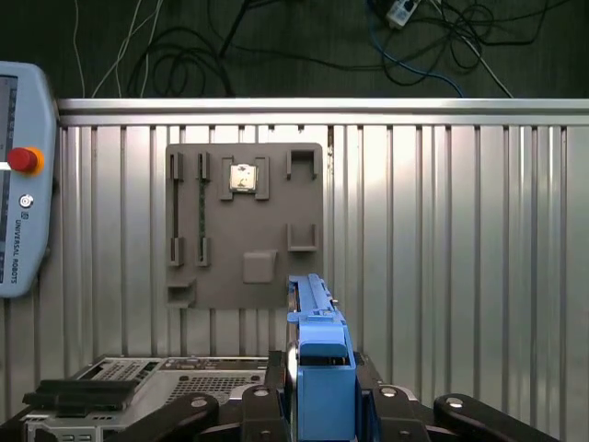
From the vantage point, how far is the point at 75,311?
0.491 metres

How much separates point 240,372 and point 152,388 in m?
0.098

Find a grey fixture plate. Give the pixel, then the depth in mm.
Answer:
[244, 226], 481 mm

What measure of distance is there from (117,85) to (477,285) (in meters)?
1.375

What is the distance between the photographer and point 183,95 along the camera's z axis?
52.59 inches

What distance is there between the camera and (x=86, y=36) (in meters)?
1.336

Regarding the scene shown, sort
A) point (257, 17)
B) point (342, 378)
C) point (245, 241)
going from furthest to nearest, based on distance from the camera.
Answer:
point (257, 17) > point (245, 241) > point (342, 378)

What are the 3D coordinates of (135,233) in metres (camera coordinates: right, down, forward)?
(-0.215, 0.010, 0.490)

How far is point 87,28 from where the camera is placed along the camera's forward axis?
133.6cm

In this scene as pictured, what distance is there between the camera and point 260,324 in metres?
0.490

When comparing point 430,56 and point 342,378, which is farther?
point 430,56

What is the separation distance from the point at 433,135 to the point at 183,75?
1.118 meters

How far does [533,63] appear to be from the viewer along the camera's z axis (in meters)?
1.339

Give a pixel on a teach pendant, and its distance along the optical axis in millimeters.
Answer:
[23, 183], 450 millimeters

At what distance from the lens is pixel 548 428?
49.4 cm

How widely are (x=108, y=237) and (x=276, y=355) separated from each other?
0.424m

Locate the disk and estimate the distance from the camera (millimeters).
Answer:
[317,361], 133 millimeters

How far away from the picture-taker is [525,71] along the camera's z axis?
133.9cm

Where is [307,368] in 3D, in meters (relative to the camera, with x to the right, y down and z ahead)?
(0.005, 0.050, 0.128)

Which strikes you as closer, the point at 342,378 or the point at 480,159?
the point at 342,378

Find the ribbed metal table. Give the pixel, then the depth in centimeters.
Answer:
(459, 238), 49.3 centimeters
